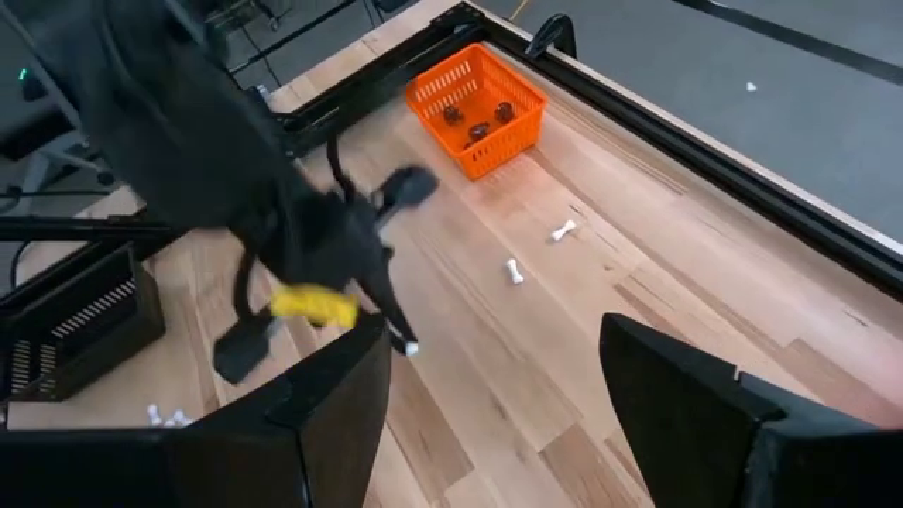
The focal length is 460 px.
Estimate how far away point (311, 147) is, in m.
0.61
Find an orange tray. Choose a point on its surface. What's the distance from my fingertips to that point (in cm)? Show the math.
Where the fingertips would meet: at (504, 331), depth ≈ 10.9 cm
Orange tray: at (471, 82), depth ≈ 56.7 cm
Ahead = object depth − fingertip depth = 56.7 − 10.9 = 45.8 cm
Right of the fingertips ≈ 0.4 cm
Down from the fingertips ≈ -23.1 cm
Distance = √(ahead² + right² + down²) = √(45.8² + 0.4² + (-23.1)²) = 51.3 cm
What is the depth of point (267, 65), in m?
2.47
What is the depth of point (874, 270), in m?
0.34
